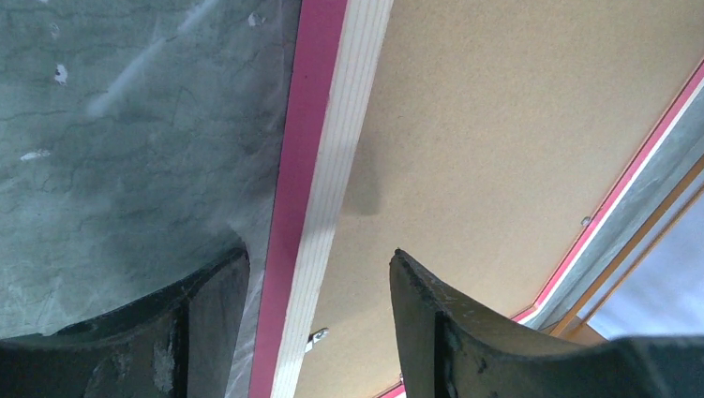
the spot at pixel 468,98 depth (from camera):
6.3 inches.
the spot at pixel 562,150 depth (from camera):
9.5 inches.
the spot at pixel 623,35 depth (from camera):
8.1 inches.
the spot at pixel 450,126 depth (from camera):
6.4 inches.
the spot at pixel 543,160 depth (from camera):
9.2 inches.
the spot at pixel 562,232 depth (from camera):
13.3 inches.
